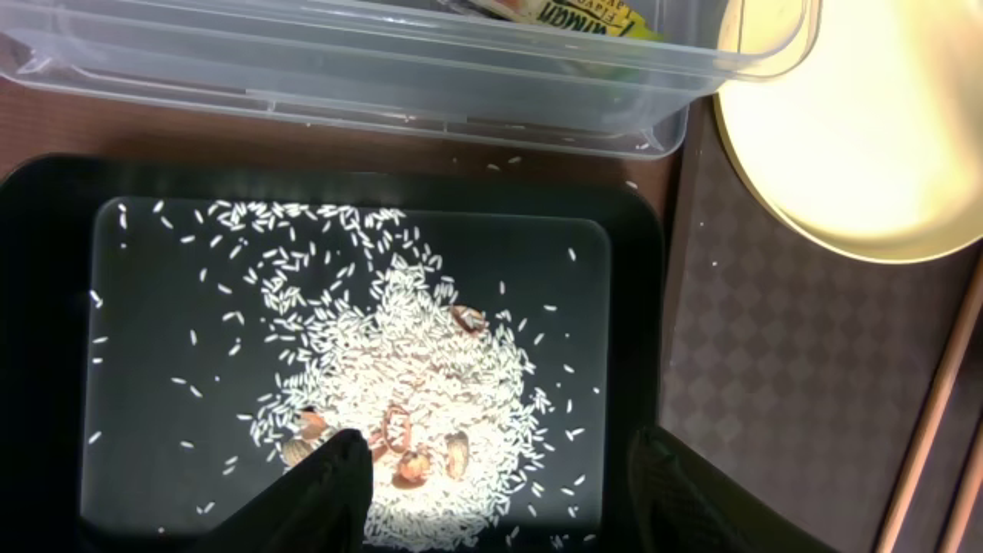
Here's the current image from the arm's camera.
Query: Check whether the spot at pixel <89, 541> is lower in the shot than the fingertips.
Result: yes
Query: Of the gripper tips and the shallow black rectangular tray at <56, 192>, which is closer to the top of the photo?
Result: the shallow black rectangular tray at <56, 192>
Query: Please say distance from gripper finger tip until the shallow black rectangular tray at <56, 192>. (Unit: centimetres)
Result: 22.5 centimetres
